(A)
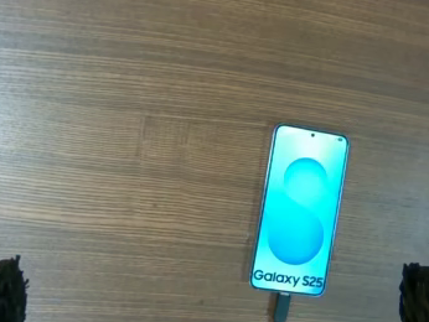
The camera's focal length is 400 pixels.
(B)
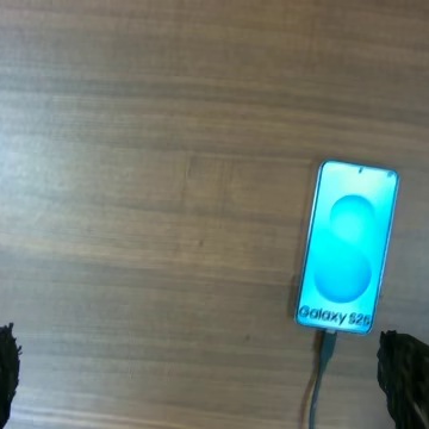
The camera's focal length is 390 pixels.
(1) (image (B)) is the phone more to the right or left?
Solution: right
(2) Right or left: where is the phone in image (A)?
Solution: right
